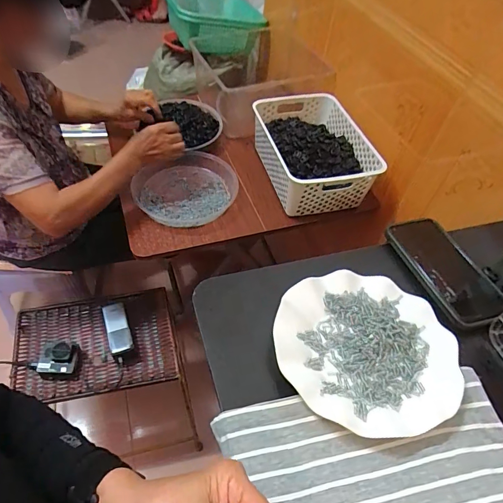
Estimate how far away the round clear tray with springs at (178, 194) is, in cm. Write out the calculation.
Edge pixels: (130, 188), (239, 188)
Actual size ~ 25.0 cm
Size in pixels = 239 - 130 = 109 px
Focal length ~ 370 px
Depth = focal length * actual size / size in pixels = 370 * 25.0 / 109 = 84.9 cm
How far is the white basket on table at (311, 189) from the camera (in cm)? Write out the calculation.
Edge pixels: (259, 159), (383, 159)
Actual size ~ 28.5 cm
Size in pixels = 383 - 259 = 124 px
Depth = focal length * actual size / size in pixels = 370 * 28.5 / 124 = 85.0 cm
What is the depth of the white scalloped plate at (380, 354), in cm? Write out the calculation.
Edge pixels: (274, 352), (458, 352)
Actual size ~ 19.6 cm
Size in pixels = 458 - 274 = 184 px
Depth = focal length * actual size / size in pixels = 370 * 19.6 / 184 = 39.4 cm
